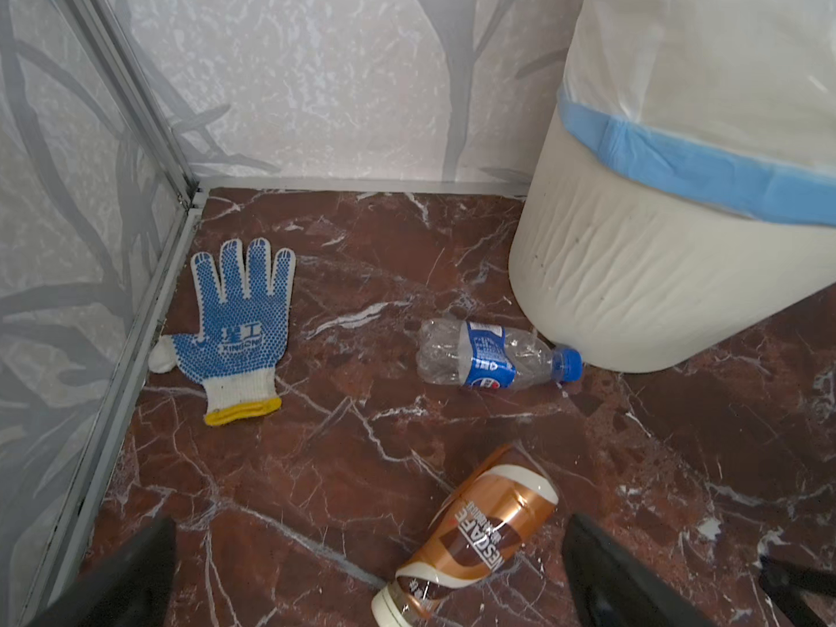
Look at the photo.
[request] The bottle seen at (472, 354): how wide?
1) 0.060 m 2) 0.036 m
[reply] 1) 0.060 m
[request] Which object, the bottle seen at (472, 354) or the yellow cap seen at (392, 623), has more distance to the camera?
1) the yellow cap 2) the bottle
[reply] 2) the bottle
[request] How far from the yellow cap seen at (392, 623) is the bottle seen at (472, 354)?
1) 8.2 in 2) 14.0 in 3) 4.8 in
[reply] 1) 8.2 in
